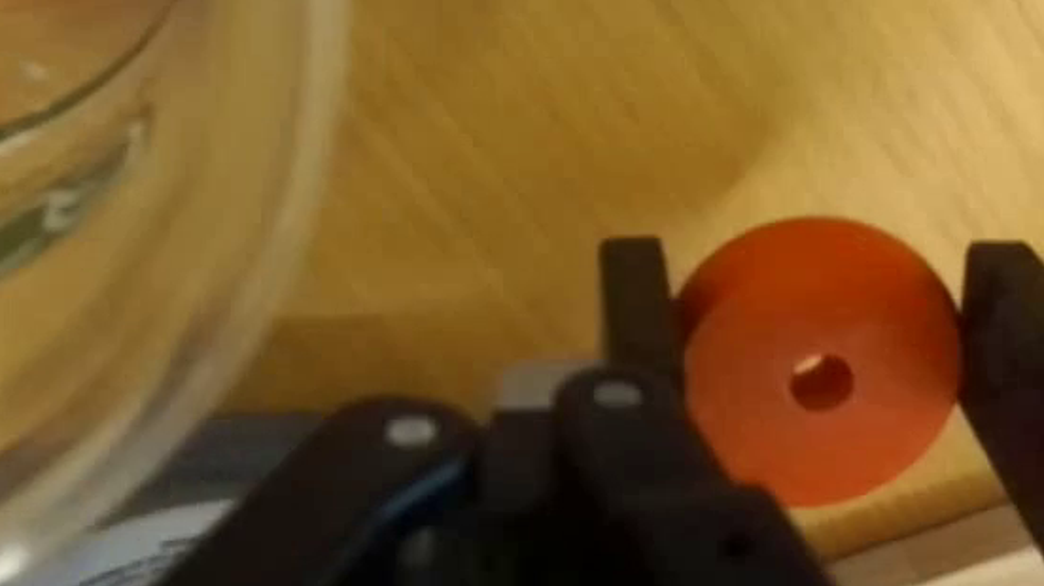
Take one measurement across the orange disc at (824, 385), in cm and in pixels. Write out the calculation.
Real size: about 3.5 cm
Edges: (812, 220), (833, 501)
Size in pixels = sqrt((833 - 812)^2 + (501 - 220)^2) = 282 px
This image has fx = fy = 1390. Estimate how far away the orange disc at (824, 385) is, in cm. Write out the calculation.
Depth = focal length * real size / size in pixels = 1390 * 3.5 / 282 = 17.3 cm
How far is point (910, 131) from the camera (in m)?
0.207
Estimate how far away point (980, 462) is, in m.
0.231
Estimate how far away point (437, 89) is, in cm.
19.6
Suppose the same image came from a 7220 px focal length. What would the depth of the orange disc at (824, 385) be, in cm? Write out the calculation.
Depth = focal length * real size / size in pixels = 7220 * 3.5 / 282 = 89.6 cm
